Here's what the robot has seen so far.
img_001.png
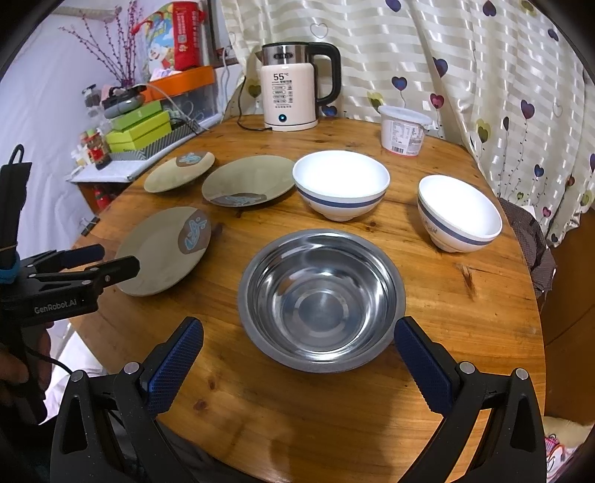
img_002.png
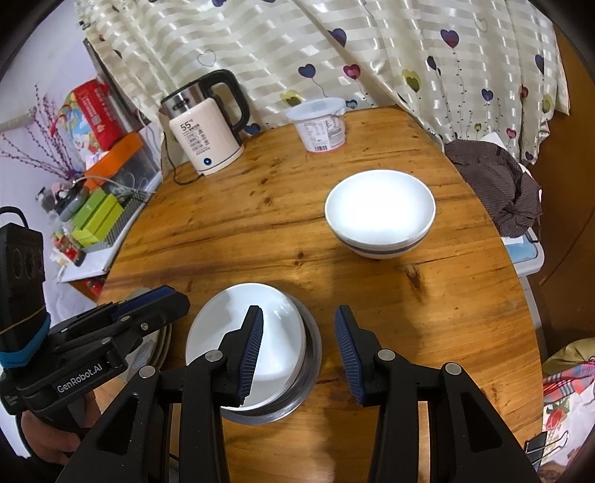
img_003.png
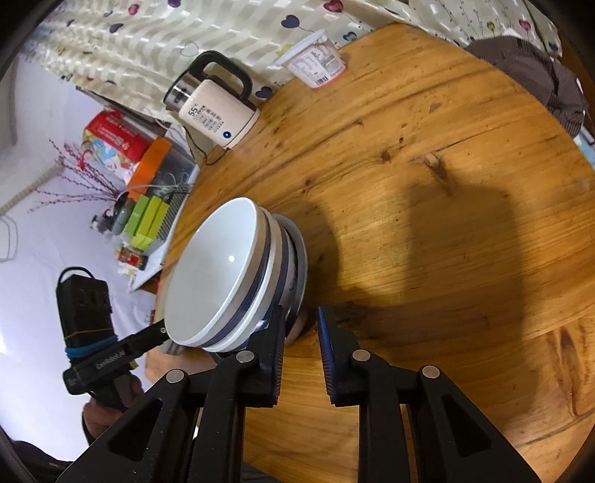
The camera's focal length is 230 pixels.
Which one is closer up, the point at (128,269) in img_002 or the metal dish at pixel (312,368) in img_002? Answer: The metal dish at pixel (312,368) in img_002
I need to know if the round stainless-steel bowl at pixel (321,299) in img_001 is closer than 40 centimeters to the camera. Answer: Yes
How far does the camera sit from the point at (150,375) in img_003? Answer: 38.3 centimeters
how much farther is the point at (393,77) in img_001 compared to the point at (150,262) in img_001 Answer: 23.2 centimeters
